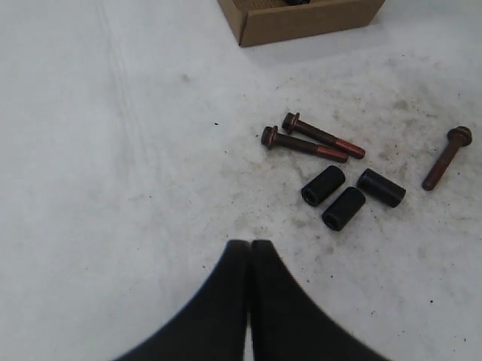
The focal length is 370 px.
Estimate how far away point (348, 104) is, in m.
0.35
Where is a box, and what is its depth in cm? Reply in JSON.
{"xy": [258, 22], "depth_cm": 33.8}
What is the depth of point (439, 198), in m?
0.31
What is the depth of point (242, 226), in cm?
27.4
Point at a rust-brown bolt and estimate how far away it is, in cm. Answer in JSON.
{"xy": [272, 138], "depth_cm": 30.0}
